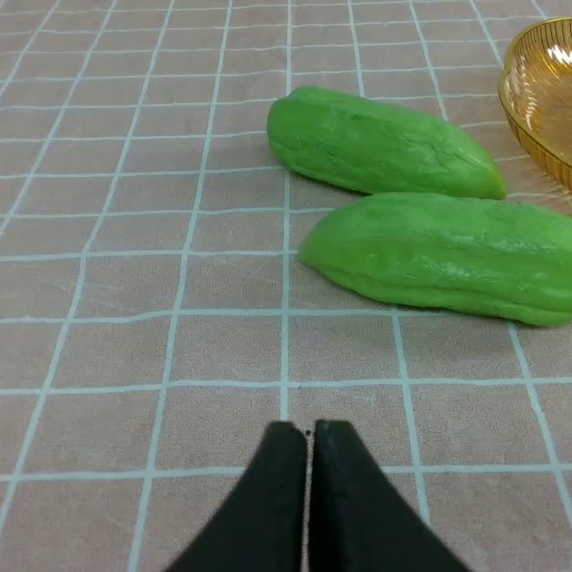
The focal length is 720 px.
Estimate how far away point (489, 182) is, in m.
0.33
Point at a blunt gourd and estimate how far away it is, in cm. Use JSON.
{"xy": [369, 145], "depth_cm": 34.2}
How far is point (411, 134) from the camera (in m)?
0.34
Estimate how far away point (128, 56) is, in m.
0.51
